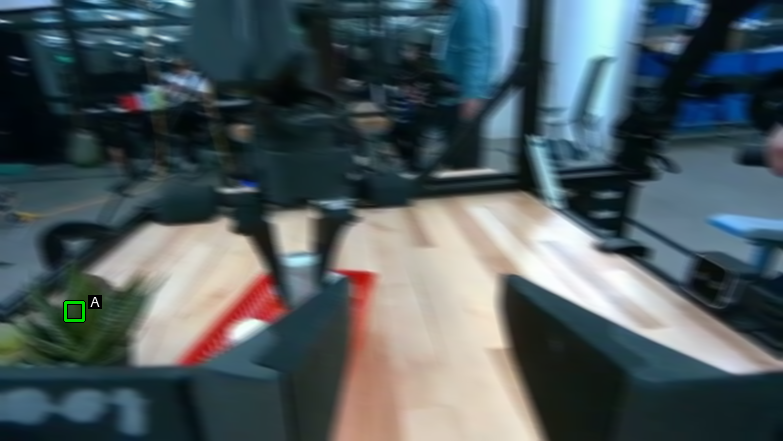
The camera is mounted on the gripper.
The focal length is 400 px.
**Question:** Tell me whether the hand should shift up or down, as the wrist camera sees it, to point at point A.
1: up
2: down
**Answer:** 2: down

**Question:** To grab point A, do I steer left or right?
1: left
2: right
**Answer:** 1: left

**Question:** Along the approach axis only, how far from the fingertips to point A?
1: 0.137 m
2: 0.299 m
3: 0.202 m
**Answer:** 1: 0.137 m

